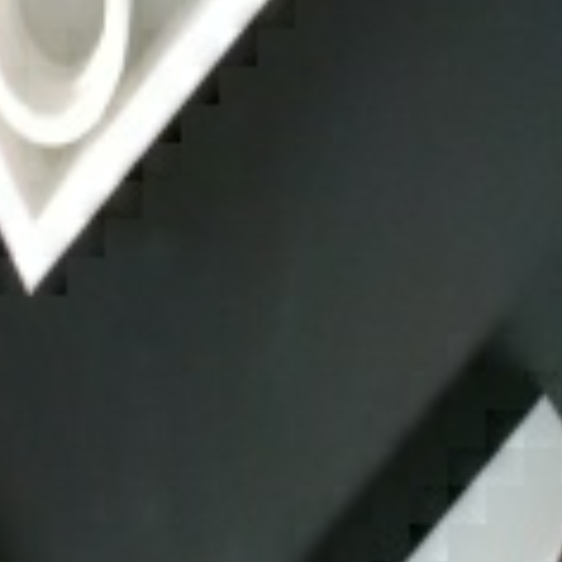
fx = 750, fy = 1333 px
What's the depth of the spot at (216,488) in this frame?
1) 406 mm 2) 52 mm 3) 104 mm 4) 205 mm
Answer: 4)
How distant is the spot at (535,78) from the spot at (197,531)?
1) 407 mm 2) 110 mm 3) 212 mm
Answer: 2)
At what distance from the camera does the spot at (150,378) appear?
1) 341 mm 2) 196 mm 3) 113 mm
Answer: 2)
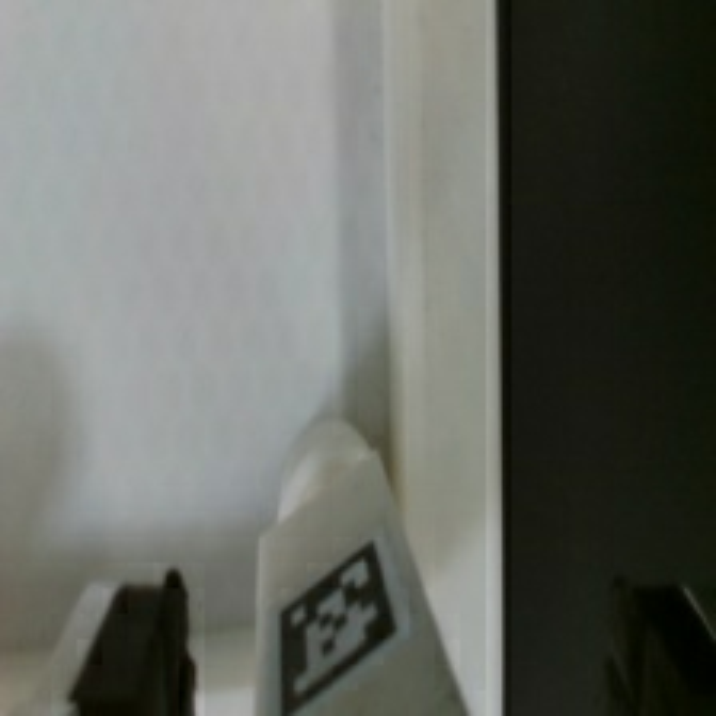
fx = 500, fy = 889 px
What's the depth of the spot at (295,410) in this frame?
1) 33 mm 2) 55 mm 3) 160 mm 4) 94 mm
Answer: 3)
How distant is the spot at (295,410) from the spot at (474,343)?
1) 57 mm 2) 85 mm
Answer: 1)
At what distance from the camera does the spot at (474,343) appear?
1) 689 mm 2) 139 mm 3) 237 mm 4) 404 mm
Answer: 2)
